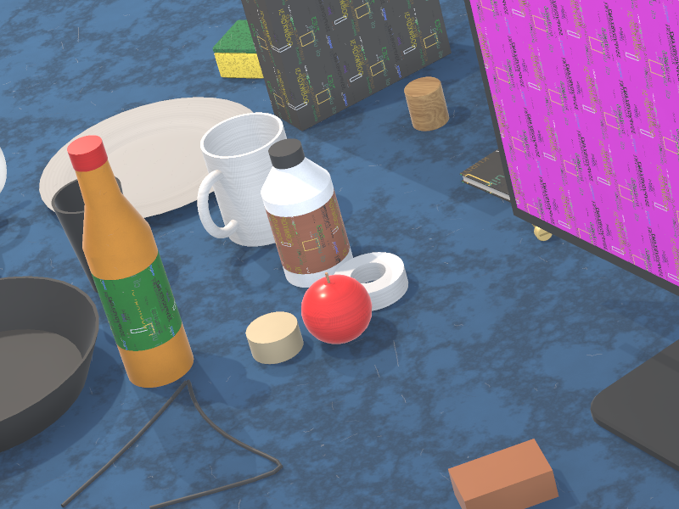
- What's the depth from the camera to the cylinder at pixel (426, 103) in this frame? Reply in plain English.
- It's roughly 221 centimetres from the lens.
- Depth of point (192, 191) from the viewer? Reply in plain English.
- I'd say 222 centimetres.
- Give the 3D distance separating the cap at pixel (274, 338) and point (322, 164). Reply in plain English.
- Approximately 32 centimetres.
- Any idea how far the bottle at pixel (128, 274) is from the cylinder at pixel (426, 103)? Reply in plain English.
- About 43 centimetres, straight-line.
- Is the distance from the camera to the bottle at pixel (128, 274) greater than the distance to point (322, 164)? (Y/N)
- N
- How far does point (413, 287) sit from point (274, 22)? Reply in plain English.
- It comes to 36 centimetres.
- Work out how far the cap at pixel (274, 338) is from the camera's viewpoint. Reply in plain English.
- Roughly 195 centimetres.
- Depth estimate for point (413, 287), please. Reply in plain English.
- It's about 201 centimetres away.
